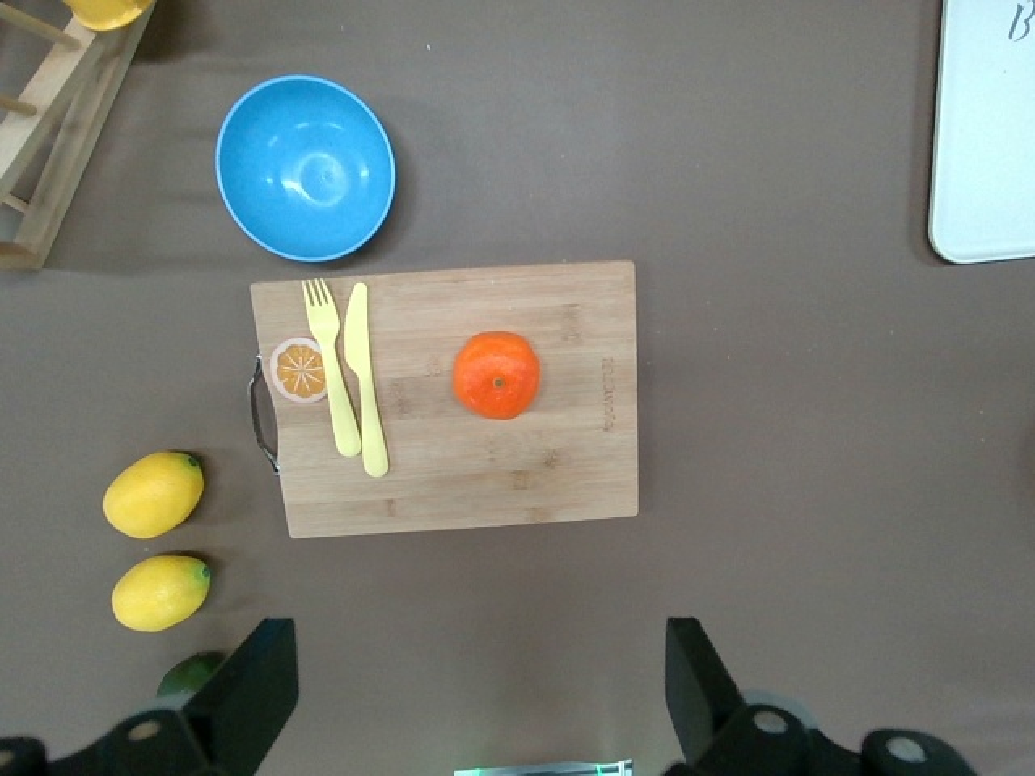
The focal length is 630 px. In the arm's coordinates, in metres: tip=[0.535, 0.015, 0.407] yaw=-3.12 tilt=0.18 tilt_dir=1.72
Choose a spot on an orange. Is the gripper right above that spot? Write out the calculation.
Orange: pixel (497, 362)
Going straight down, the gripper lands at: (498, 358)
Gap right in the picture ≈ -0.001 m
Gap up in the picture ≈ -0.003 m
Picture right, in the arm's axes = (cos(yaw), sin(yaw)) = (cos(-3.12), sin(-3.12)) = (-1.000, -0.022)
Picture up, in the arm's axes = (-sin(yaw), cos(yaw)) = (0.022, -1.000)
Move = gap right · picture right + gap up · picture up = -0.001 · (-1.000, -0.022) + (-0.003) · (0.022, -1.000) = (0.001, 0.003) m
Target = tip + move = (0.535, 0.015) + (0.001, 0.003) = (0.536, 0.018) m
Distance to move = √(0.001² + 0.003²) = 0.003 m
Lined up (within 0.02 m)? 0.003 < 0.02, so yes
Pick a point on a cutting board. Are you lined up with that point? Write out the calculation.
Cutting board: pixel (555, 464)
Going straight down, the gripper lands at: (498, 358)
Gap right in the picture ≈ 0.049 m
Gap up in the picture ≈ -0.113 m
Picture right, in the arm's axes = (cos(yaw), sin(yaw)) = (cos(-3.12), sin(-3.12)) = (-1.000, -0.022)
Picture up, in the arm's axes = (-sin(yaw), cos(yaw)) = (0.022, -1.000)
Move = gap right · picture right + gap up · picture up = 0.049 · (-1.000, -0.022) + (-0.113) · (0.022, -1.000) = (-0.051, 0.112) m
Target = tip + move = (0.535, 0.015) + (-0.051, 0.112) = (0.484, 0.127) m
Distance to move = √((-0.051)² + 0.112²) = 0.123 m
Lined up (within 0.02 m)? 0.123 ≥ 0.02, so no
